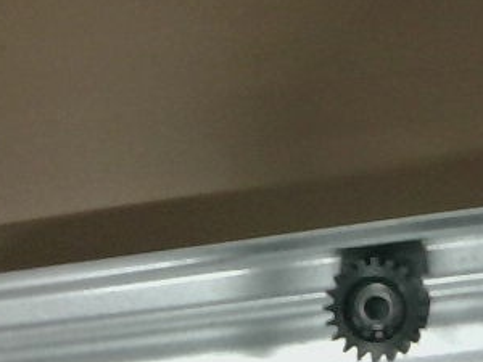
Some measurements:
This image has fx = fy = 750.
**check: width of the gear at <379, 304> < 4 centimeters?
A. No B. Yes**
B

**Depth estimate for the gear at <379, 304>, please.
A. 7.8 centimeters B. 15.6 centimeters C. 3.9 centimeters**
B

